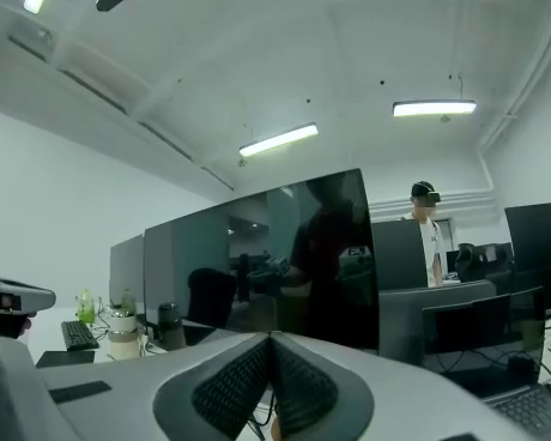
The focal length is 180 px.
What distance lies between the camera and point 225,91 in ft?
7.546

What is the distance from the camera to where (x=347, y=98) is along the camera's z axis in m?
2.364

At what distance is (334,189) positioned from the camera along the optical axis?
266mm

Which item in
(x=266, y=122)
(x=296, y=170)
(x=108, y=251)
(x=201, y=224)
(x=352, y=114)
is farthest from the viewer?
(x=296, y=170)

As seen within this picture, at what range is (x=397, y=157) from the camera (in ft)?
9.660

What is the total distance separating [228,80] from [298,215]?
2.750m

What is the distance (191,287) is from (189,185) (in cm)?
326.5

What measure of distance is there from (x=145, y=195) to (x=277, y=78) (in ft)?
7.981

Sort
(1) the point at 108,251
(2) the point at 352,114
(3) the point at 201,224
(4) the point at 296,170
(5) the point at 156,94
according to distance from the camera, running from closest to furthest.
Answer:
(3) the point at 201,224, (1) the point at 108,251, (5) the point at 156,94, (2) the point at 352,114, (4) the point at 296,170

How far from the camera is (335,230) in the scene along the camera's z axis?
0.830 feet

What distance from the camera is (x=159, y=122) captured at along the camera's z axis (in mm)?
2650

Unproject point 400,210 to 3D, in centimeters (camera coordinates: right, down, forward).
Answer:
(208.6, -21.1, 271.0)

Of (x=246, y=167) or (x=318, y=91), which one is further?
(x=246, y=167)

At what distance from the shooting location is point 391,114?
7.899ft

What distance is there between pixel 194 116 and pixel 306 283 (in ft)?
10.788

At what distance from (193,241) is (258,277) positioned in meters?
0.190

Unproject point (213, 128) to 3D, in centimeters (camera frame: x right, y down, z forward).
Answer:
(-105.2, -161.1, 293.0)

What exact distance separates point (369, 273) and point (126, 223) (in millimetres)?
2646

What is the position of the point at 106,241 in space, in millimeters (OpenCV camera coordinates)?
(-1974, 190, 1626)

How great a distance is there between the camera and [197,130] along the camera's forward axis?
9.570 ft

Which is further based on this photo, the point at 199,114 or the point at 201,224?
the point at 199,114

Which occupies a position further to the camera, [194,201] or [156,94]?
[194,201]

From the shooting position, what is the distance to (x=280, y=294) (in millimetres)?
271
